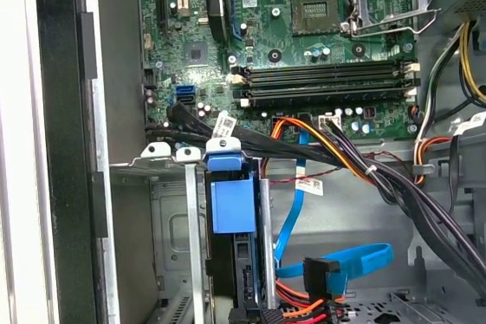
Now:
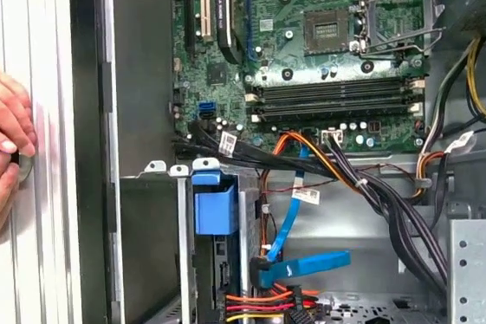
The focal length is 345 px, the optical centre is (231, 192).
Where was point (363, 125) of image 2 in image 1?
[359, 110]
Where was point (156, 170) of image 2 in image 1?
[157, 154]
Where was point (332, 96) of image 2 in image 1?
[325, 80]
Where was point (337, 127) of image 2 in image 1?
[333, 113]
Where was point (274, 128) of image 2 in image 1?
[264, 114]
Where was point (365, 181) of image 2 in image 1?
[374, 168]
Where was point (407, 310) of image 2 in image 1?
[409, 303]
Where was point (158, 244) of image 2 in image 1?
[138, 252]
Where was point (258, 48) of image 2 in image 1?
[243, 26]
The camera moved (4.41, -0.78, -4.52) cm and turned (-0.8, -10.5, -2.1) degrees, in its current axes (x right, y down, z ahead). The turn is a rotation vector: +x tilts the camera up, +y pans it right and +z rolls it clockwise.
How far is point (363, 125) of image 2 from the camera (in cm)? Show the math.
Same point in image 1: (359, 110)
Lens distortion: small
With the camera's turn undone = (359, 110) rotated by (0.8, 10.5, 2.1) degrees = (441, 103)
Disparity in x = 441 - 363 = 78 px
Pixels from centre = 441 - 231 = 210 px
Depth = (focal length * move right - pixels from centre * move ahead) / disparity = (345 * 4.41 - 210 * (-4.52)) / 78 = (1521.45 - (-949.2)) / 78 = 2470.65 / 78 = 31.7 cm
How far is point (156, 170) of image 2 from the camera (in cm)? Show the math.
Same point in image 1: (157, 154)
Lens distortion: small
With the camera's turn undone = (157, 154) rotated by (0.8, 10.5, 2.1) degrees = (223, 148)
Disparity in x = 223 - 156 = 67 px
Pixels from centre = 223 - 231 = -8 px
Depth = (focal length * move right - pixels from centre * move ahead) / disparity = (345 * 4.41 - (-8) * (-4.52)) / 67 = (1521.45 - 36.16) / 67 = 1485.29 / 67 = 22.2 cm
